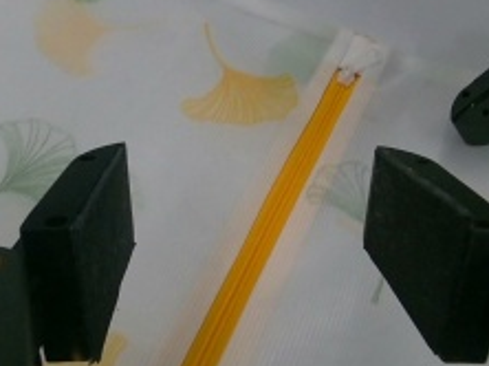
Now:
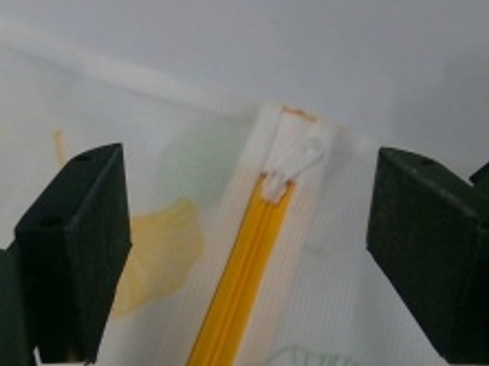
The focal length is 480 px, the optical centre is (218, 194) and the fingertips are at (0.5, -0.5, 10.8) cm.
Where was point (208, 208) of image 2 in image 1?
[301, 82]
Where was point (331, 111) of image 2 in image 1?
[387, 37]
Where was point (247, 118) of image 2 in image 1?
[328, 39]
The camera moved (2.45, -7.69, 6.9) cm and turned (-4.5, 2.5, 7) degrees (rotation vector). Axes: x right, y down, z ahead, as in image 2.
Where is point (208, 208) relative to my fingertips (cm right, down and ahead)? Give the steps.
In image 1: (301, 82)
Lens distortion: small
With the camera's turn undone = (301, 82) rotated by (4.5, -2.5, -7) degrees = (264, 34)
Shift in y = 34 - 208 = -174 px
Pixels from centre = 34 - 194 = -160 px
Depth = (focal length · move down - pixels from centre · move ahead) / shift = (480 · (-7.69) - (-160) · 6.9) / (-174) = (-3691.2 - (-1104)) / (-174) = -2587.2 / (-174) = 14.9 cm
Right of the camera = (x - centre x) · depth / focal length = (208 - 218) · 14.9 / 480 = -0.3 cm
Down from the camera = (y - centre y) · depth / focal length = (208 - 194) · 14.9 / 480 = 0.4 cm
From the fingertips = (right, down, depth) - fingertips = (-0.3, 0.4, 14.9) - (0.5, -0.5, 10.8) = (-0.8, 0.9, 4.1) cm
Between the fingers? no
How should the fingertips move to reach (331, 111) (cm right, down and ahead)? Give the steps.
In image 1: (387, 37)
Lens distortion: small
With the camera's turn undone = (387, 37) rotated by (4.5, -2.5, -7) degrees = (346, -22)
Shift in y = -22 - 111 = -133 px
Pixels from centre = -22 - 194 = -216 px
Depth = (focal length · move down - pixels from centre · move ahead) / shift = (480 · (-7.69) - (-216) · 6.9) / (-133) = (-3691.2 - (-1490.4)) / (-133) = -2200.8 / (-133) = 16.5 cm
Right of the camera = (x - centre x) · depth / focal length = (331 - 218) · 16.5 / 480 = 3.9 cm
Down from the camera = (y - centre y) · depth / focal length = (111 - 194) · 16.5 / 480 = -2.9 cm
From the fingertips = (right, down, depth) - fingertips = (3.9, -2.9, 16.5) - (0.5, -0.5, 10.8) = (3.4, -2.4, 5.7) cm
Between the fingers? no
